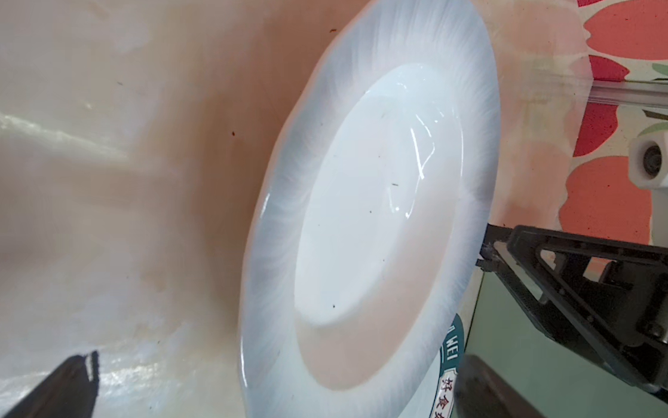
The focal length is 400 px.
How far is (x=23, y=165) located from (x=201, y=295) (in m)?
0.080

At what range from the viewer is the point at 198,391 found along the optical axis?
171 mm

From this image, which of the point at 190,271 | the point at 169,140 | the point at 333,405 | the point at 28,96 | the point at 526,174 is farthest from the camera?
the point at 526,174

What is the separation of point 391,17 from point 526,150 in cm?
41.6

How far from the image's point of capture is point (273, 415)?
14.7cm

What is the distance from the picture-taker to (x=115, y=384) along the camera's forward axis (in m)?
0.137

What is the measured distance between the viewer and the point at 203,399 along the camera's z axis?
175mm

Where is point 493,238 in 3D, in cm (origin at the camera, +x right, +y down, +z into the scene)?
(11.2, 1.7, 31.5)

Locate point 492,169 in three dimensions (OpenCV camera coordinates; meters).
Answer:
(0.097, -0.026, 0.270)

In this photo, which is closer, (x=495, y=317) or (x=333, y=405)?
(x=333, y=405)

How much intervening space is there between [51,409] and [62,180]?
0.055 metres

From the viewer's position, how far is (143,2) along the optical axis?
0.347 feet

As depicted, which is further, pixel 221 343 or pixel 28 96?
pixel 221 343

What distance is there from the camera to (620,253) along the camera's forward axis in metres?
0.256

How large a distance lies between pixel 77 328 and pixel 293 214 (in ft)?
0.243

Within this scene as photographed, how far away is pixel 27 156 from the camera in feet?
0.309

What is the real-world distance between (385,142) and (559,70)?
0.440 meters

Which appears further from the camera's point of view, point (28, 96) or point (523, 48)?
point (523, 48)

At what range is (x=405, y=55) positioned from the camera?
6.58 inches

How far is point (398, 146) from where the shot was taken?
0.756 ft

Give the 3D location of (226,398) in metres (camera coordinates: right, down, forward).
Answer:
(-0.049, 0.077, 0.186)

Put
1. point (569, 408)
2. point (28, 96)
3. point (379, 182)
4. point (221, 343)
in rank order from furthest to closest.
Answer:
point (569, 408), point (379, 182), point (221, 343), point (28, 96)
